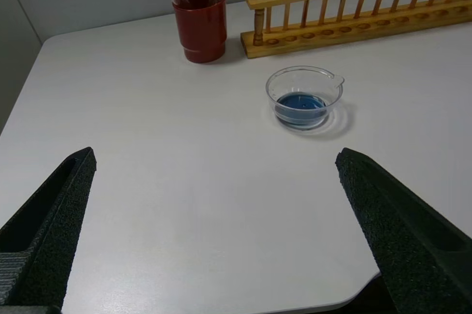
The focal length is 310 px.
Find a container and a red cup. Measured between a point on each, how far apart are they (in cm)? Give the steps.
Container: at (304, 97), depth ~ 40.9 cm
Red cup: at (201, 29), depth ~ 46.6 cm
Gap in the image plane ~ 17.6 cm
Depth gap = 46.6 - 40.9 = 5.7 cm
Distance = sqrt(gap in the image plane**2 + depth gap**2) = sqrt(17.6**2 + 5.7**2) = 18.5 cm
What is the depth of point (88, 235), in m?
0.329
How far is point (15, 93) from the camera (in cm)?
78.1
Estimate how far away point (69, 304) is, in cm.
28.4
